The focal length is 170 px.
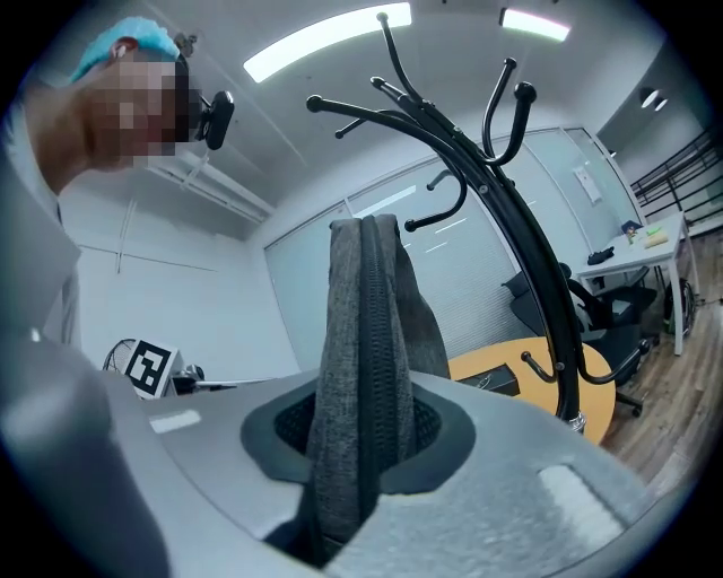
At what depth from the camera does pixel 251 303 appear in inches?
59.58

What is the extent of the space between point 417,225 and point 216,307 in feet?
5.326

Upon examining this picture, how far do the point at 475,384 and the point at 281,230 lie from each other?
2002 mm

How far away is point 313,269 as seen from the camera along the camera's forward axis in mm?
1582

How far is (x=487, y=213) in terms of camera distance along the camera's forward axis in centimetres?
122.6

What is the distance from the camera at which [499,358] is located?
28.72 inches

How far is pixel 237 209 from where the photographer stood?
1.438m

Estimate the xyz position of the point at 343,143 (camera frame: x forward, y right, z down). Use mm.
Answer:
(1604, -205, -1561)

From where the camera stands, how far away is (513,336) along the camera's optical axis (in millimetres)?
1093

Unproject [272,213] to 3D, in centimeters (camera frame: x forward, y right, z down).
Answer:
(175.5, -102.8, -78.9)

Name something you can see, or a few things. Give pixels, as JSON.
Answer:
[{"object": "backpack", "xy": [362, 329]}]

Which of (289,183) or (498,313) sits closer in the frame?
(498,313)

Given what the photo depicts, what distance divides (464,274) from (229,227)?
2459mm

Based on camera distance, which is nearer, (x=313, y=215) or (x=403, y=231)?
(x=403, y=231)

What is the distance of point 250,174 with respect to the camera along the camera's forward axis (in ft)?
5.719

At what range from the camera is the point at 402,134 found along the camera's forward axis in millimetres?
1468

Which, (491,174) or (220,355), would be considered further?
(220,355)

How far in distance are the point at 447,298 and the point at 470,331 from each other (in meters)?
0.324
